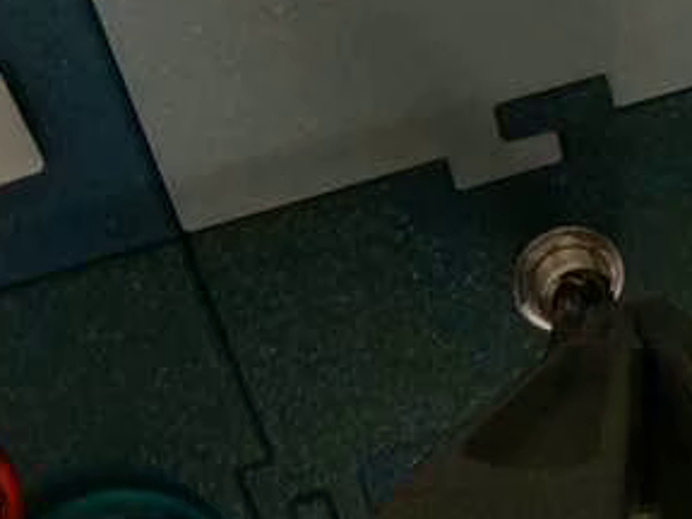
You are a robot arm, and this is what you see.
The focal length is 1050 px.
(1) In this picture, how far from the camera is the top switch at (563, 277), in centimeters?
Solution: around 15.1 centimeters
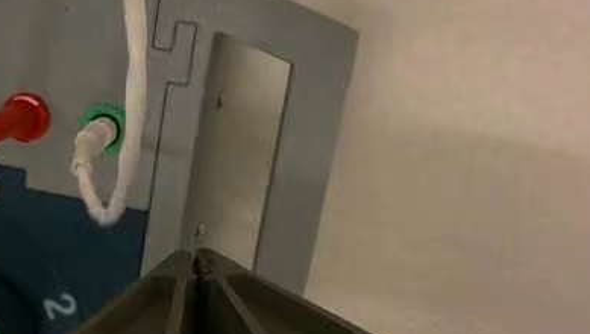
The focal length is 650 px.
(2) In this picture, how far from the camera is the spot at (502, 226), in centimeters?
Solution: around 20.3 centimeters
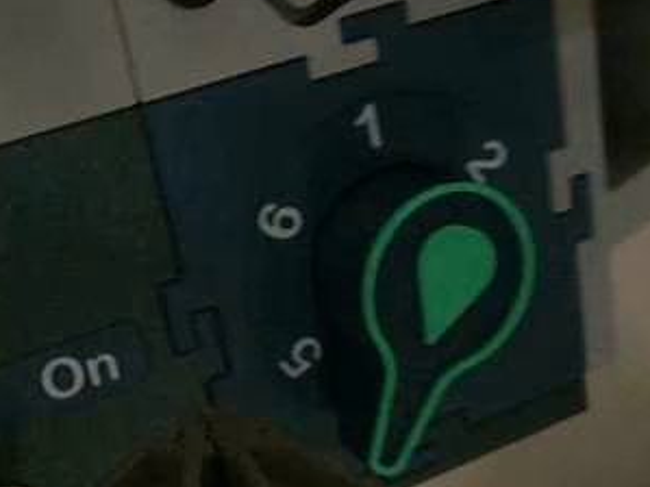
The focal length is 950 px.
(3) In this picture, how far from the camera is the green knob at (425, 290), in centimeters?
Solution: around 20.0 centimeters
